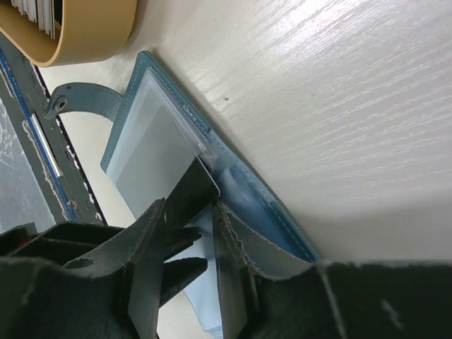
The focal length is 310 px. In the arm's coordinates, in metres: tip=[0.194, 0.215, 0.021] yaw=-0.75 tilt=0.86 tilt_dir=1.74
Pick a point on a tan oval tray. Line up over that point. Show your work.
Tan oval tray: pixel (92, 34)
Spot straight below the gripper: (199, 199)
Error right in the picture ~ -0.051 m
Error up in the picture ~ 0.077 m
Picture right, in the arm's axes = (cos(yaw), sin(yaw)) = (cos(-0.75), sin(-0.75)) = (0.732, -0.682)
Picture up, in the arm's axes = (-sin(yaw), cos(yaw)) = (0.682, 0.732)
Move = error right * picture right + error up * picture up = -0.051 * (0.732, -0.682) + 0.077 * (0.682, 0.732) = (0.015, 0.091) m
Goal = tip + move = (0.194, 0.215) + (0.015, 0.091) = (0.209, 0.306) m
Length of the move = sqrt(0.015**2 + 0.091**2) = 0.092 m
Lined up before moving (within 0.02 m)? 0.092 >= 0.02, so no
